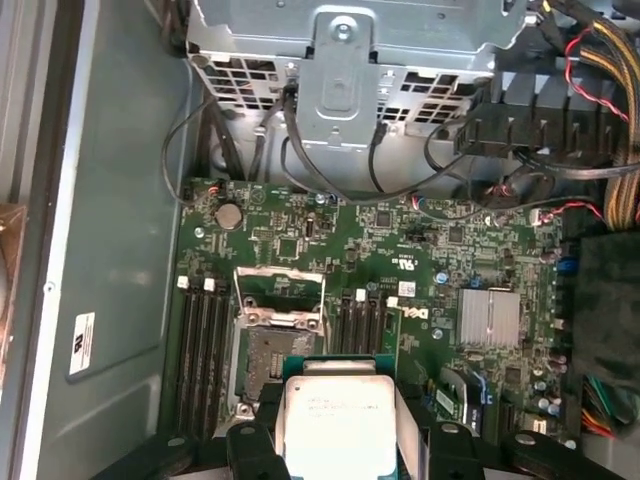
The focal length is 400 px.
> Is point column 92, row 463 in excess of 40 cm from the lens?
No
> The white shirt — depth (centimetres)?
Not in view
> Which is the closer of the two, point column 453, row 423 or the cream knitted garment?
Cream knitted garment not found
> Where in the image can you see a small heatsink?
column 490, row 318
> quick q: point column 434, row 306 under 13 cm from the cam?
No
